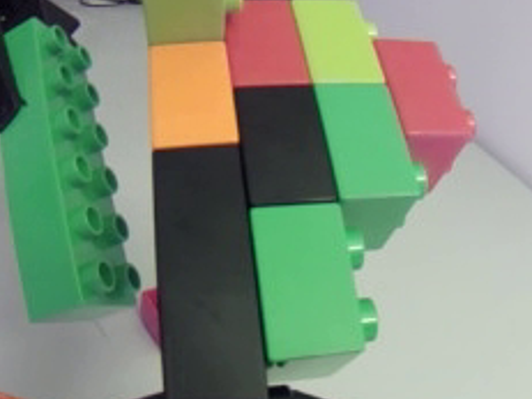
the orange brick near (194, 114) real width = 0.022 m.
